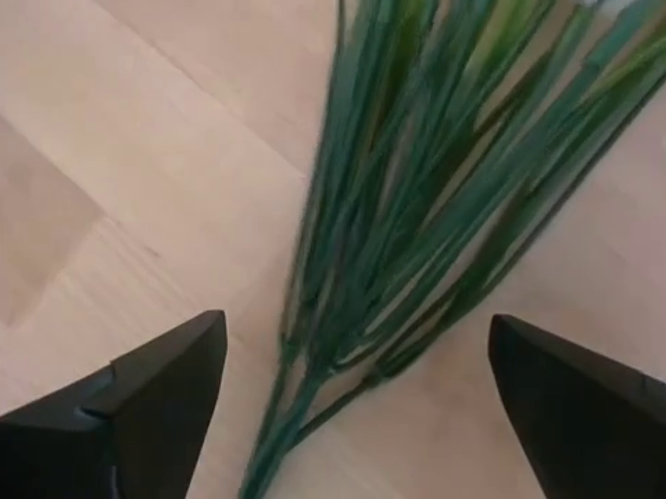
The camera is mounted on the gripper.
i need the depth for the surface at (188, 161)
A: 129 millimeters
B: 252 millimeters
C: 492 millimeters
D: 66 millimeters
A: 129 millimeters
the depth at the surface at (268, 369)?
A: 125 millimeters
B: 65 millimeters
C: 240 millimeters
A: 125 millimeters
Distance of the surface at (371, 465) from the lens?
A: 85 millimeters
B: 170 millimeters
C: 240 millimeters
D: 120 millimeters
D: 120 millimeters
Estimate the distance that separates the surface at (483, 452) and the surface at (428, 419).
16 millimeters
